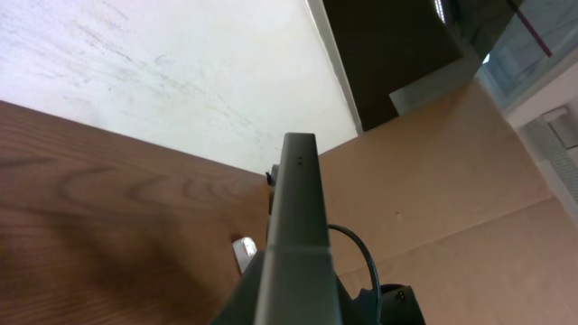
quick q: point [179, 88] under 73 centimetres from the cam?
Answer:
yes
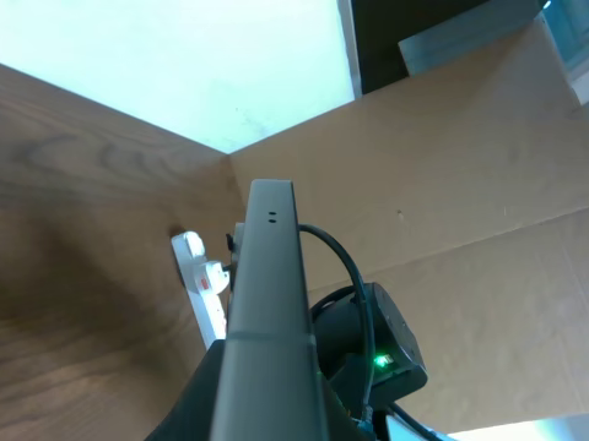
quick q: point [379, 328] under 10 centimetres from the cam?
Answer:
no
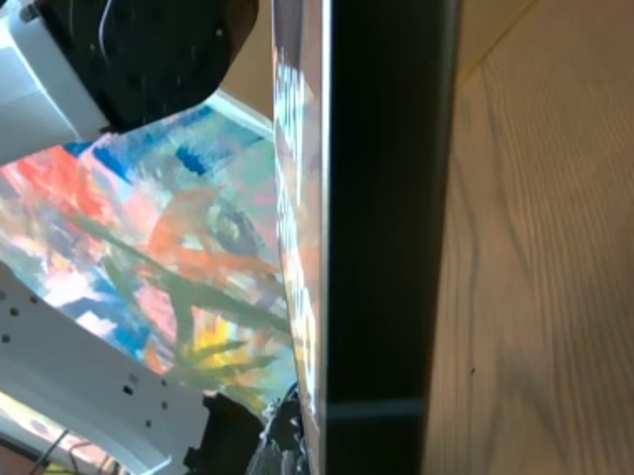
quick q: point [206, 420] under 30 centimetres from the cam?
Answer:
no
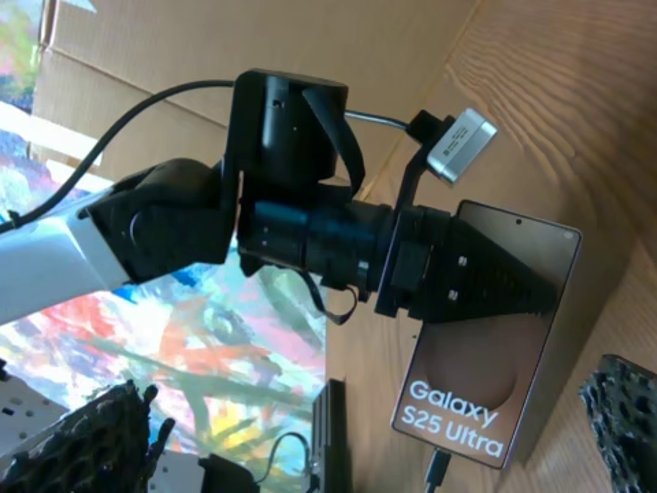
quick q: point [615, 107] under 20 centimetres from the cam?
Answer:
no
